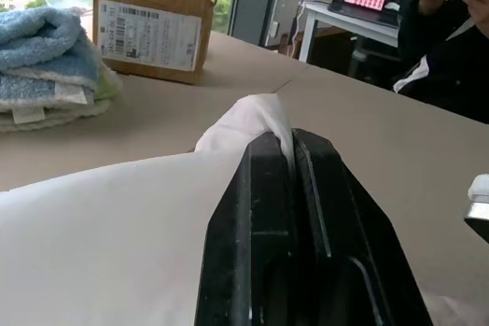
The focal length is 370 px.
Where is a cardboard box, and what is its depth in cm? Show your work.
Position in the image: (151, 5)
Opposite edges: (93, 9), (210, 28)
Size in pixels = sqrt((210 - 93)^2 + (28 - 9)^2) = 119 px
True size: about 13.8 cm
Distance from the camera = focal length * true size / size in pixels = 370 * 13.8 / 119 = 42.9 cm
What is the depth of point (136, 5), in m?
0.425
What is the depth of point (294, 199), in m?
0.068
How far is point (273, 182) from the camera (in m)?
0.070
